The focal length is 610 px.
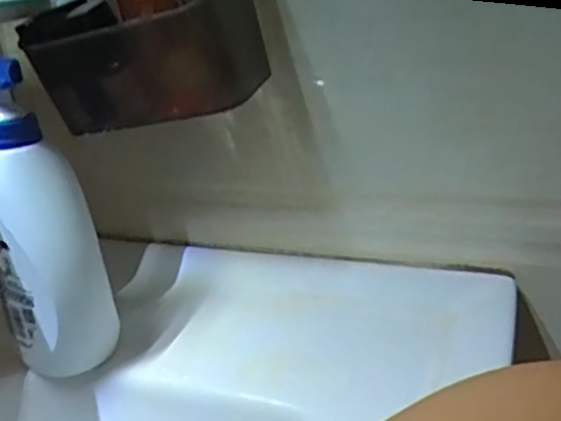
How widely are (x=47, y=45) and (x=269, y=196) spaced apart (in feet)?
0.683

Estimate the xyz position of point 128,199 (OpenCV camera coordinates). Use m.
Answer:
(-0.142, -0.010, 0.576)

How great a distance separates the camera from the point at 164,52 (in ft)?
1.351

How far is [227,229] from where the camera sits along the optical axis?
1.823 ft

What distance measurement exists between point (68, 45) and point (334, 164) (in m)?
0.218

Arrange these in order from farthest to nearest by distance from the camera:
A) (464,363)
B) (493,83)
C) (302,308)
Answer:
(302,308) → (464,363) → (493,83)

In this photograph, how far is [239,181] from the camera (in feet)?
1.740

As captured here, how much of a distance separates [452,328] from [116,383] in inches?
9.79

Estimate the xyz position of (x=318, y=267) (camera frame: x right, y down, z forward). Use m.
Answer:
(0.032, 0.048, 0.518)

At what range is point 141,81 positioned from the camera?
17.04 inches

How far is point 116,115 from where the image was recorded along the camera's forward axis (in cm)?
45.7

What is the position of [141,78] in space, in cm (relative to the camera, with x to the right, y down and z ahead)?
(-9.7, -9.2, 43.1)

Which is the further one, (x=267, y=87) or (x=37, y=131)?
(x=267, y=87)

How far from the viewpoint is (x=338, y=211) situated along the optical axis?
1.647 feet

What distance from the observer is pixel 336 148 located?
50.0 cm

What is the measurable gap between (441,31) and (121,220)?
361 mm

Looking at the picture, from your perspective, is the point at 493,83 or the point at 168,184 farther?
the point at 168,184

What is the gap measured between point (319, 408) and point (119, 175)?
28.7 cm

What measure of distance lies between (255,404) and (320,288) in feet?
0.404

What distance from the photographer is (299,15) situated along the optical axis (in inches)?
18.57

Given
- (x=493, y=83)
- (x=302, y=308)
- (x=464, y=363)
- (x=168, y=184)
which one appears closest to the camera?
(x=493, y=83)

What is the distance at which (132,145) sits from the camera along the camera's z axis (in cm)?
54.4

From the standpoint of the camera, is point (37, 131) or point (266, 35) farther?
point (266, 35)
